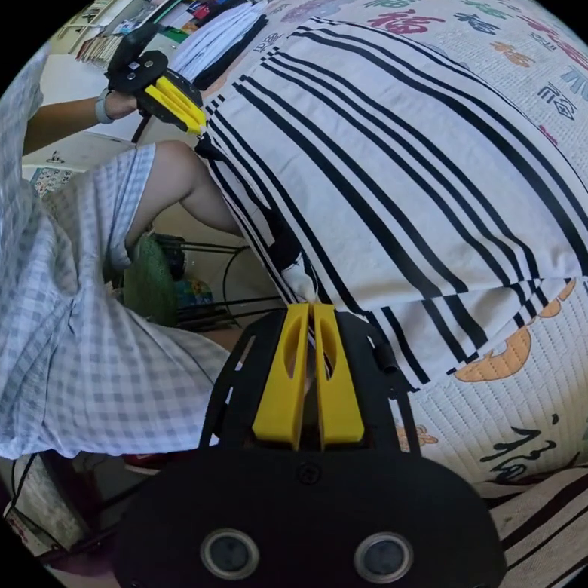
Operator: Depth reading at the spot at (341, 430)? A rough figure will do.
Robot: around 2 inches
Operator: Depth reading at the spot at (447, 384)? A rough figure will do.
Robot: around 7 inches
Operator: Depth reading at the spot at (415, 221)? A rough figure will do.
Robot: around 7 inches
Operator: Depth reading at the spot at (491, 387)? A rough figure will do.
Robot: around 6 inches
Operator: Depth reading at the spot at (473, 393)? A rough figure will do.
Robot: around 6 inches
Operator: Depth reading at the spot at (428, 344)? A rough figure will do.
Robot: around 7 inches
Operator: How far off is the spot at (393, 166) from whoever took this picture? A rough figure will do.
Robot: around 7 inches
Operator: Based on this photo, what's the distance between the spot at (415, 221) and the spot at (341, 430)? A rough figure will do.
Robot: around 7 inches
